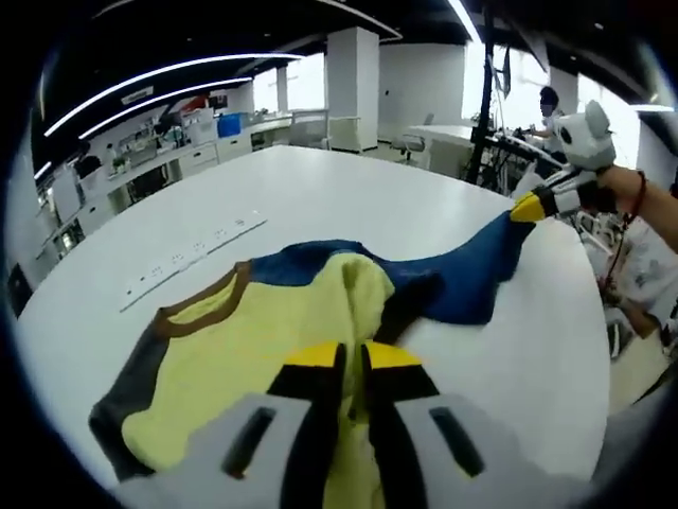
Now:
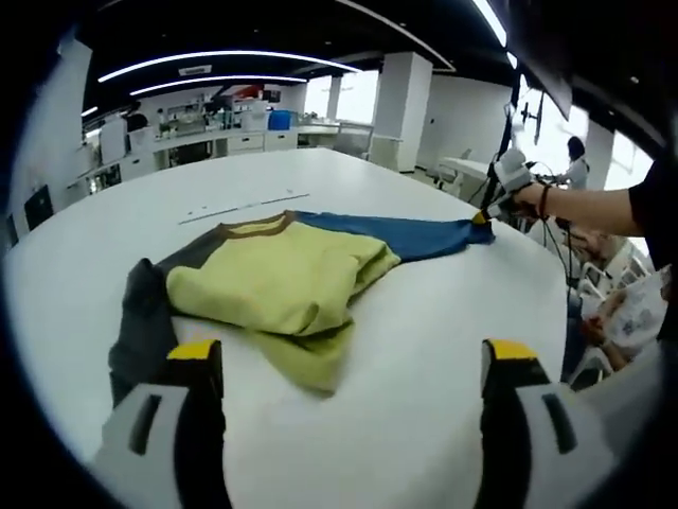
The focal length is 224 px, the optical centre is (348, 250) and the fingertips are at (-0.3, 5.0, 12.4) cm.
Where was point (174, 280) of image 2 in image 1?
[129, 444]
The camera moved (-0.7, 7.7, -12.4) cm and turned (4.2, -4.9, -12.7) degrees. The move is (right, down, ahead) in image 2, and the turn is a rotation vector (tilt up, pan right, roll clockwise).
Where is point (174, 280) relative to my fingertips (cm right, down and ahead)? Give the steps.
In image 1: (129, 444)
Lens distortion: too large to triangulate
Estimated depth ≈ 17.8 cm
Right of the camera ≈ -18.1 cm
Down from the camera ≈ 3.1 cm
Offset = (right, down, depth) − fingertips = (-18.1, 3.1, 17.8) − (-0.3, 5.0, 12.4) = (-17.8, -1.9, 5.4) cm
Is that point where the fingertips would close? no
